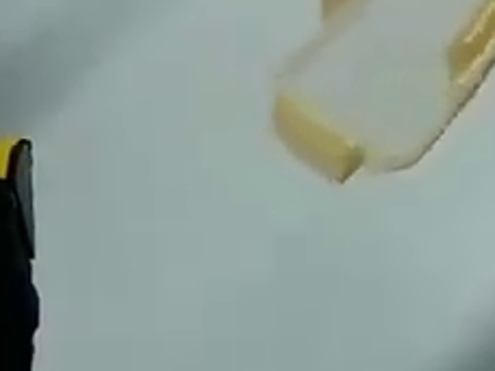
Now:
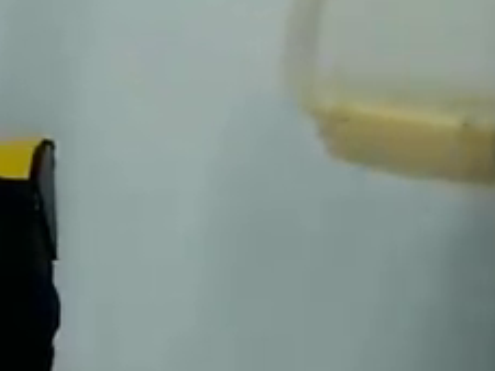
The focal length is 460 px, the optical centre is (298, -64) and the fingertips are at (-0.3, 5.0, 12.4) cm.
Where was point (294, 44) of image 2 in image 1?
[285, 71]
